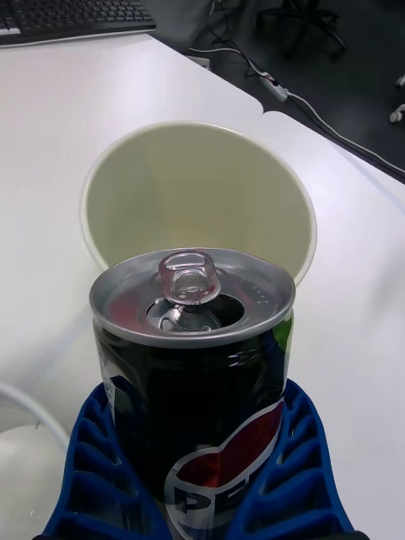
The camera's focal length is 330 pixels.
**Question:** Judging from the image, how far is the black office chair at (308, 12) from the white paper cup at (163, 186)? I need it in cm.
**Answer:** 253.1 cm

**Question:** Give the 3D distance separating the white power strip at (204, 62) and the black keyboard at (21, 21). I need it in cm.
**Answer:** 164.6 cm

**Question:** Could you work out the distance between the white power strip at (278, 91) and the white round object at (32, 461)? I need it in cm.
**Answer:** 218.4 cm

